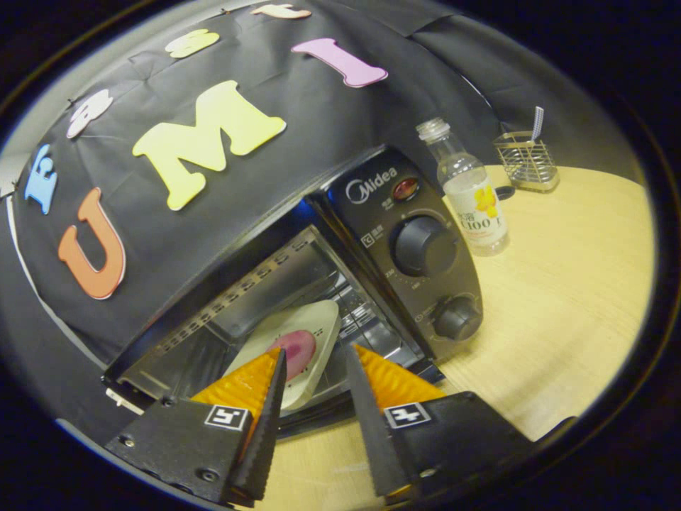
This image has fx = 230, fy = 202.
Between pixel 391,226 and pixel 342,419, which is further from where the shot was taken?
Answer:
Pixel 342,419.
Is pixel 432,322 less than 0.07 m away from where the picture was taken? Answer yes or no.
Answer:
No.
Report the depth value at pixel 481,206.
Answer:
0.231 m.
Which is closer: pixel 470,351, pixel 181,294?
Answer:
Pixel 181,294.
What is the distance between the camera and pixel 483,379?
Answer:
0.142 m.
